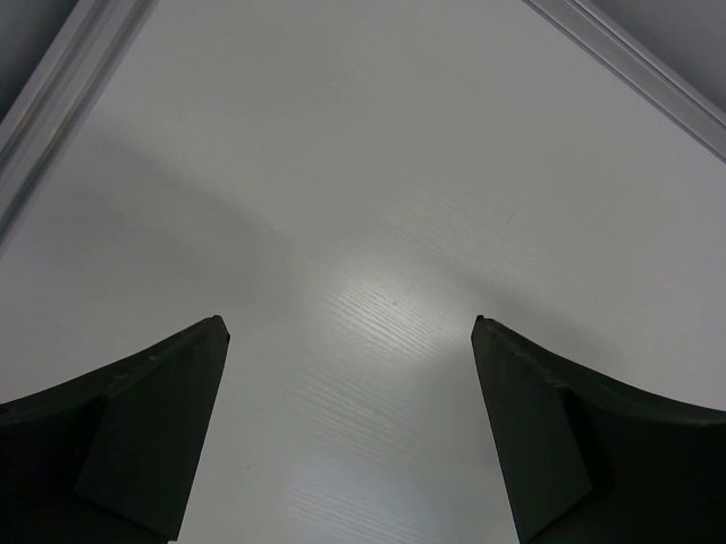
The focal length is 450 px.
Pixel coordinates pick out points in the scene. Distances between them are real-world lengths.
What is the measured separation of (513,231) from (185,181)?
282 millimetres

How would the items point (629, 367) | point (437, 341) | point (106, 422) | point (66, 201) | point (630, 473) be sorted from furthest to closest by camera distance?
point (629, 367)
point (437, 341)
point (66, 201)
point (106, 422)
point (630, 473)

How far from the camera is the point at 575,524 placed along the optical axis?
7.8 centimetres

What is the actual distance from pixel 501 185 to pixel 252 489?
337mm

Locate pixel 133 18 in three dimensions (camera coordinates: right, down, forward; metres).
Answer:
(-0.175, -0.190, 0.328)

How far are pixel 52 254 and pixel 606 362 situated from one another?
1.602 feet

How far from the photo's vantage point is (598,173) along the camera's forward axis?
421 millimetres

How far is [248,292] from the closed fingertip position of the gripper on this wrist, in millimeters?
223

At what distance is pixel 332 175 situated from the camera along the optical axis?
36.5 cm

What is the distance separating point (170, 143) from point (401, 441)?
1.015 feet

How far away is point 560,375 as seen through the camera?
9.1 cm

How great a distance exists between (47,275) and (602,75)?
0.51m

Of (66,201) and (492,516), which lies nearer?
(66,201)

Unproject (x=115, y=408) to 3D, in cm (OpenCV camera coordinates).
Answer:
(-4.8, 2.6, 8.4)

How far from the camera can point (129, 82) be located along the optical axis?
1.078 feet

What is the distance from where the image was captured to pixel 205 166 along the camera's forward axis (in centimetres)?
34.3

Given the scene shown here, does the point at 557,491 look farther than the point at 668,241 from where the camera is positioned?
No

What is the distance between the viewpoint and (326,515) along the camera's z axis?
37.6 centimetres

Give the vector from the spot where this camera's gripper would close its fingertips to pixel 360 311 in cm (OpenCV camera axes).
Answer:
(0.1, 1.4, 22.6)

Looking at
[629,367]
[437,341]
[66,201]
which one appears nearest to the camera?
[66,201]

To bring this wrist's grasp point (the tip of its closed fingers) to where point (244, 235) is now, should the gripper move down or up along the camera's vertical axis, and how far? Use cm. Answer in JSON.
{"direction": "up", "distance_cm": 4.8}

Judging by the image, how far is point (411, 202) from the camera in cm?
38.1

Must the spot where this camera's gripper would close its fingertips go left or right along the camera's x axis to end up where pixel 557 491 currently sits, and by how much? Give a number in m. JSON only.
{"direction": "right", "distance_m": 0.043}

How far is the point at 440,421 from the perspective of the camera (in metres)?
0.40

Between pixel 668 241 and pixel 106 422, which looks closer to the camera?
pixel 106 422

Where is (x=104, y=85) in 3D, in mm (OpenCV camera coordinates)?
(-194, -139, 326)

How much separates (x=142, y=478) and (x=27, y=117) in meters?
0.34
